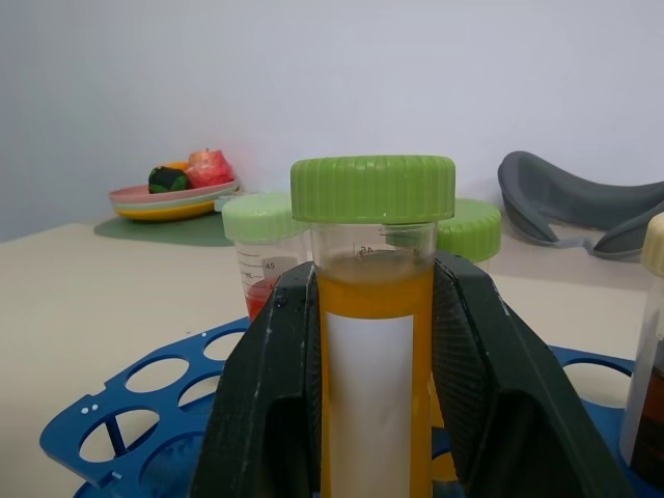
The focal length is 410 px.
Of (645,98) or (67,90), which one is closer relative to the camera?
(645,98)

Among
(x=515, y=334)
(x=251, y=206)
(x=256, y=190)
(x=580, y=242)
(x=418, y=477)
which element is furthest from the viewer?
(x=256, y=190)

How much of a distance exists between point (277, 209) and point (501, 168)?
1.174ft

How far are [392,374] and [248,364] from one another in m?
0.032

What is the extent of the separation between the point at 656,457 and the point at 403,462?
3.29 inches

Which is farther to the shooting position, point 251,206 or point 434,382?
point 251,206

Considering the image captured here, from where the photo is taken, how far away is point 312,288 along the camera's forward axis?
8.3 cm

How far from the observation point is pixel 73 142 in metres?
0.877

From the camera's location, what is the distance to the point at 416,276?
3.16 inches

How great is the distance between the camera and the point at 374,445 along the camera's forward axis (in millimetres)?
83

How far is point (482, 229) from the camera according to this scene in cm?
11.2

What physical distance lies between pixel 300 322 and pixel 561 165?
19.70 inches

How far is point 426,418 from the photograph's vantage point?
8.9 centimetres

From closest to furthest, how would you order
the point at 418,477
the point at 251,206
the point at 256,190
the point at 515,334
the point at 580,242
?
the point at 515,334, the point at 418,477, the point at 251,206, the point at 580,242, the point at 256,190

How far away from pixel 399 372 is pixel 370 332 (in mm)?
11

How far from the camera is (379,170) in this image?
0.236 ft

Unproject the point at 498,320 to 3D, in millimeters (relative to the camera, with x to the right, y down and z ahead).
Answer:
(28, 12, 67)

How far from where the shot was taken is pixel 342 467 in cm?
8.7

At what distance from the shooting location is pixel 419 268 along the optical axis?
0.263 ft

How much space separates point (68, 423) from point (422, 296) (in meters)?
0.148

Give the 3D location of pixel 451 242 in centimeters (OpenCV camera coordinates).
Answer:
(3.4, -0.1, 11.2)

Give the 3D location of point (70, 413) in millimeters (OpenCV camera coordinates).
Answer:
(-100, 65, 158)

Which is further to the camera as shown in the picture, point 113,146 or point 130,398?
point 113,146
